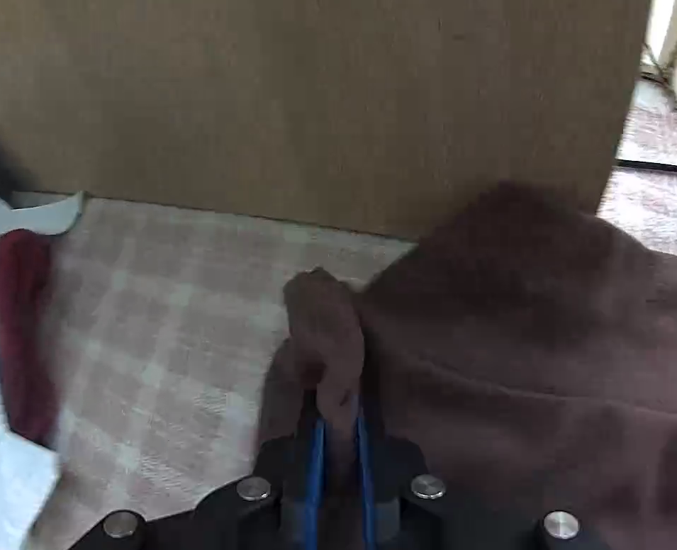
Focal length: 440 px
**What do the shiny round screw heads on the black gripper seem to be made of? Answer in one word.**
Metal

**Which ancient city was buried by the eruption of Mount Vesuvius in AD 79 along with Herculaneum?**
The Roman city of Pompeii was buried by that eruption.

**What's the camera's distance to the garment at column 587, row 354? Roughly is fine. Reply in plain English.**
The distance between the lens and the garment at column 587, row 354 is 13 centimetres.

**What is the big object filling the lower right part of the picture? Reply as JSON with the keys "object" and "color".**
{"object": "piece of cloth", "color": "brown"}

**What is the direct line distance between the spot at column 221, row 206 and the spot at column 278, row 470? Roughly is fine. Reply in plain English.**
Taking depth into account, the spot at column 221, row 206 and the spot at column 278, row 470 are 15 centimetres apart.

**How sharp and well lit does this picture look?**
The picture is rather soft and slightly blurry, with dim, muted lighting and a brighter patch at the top right.

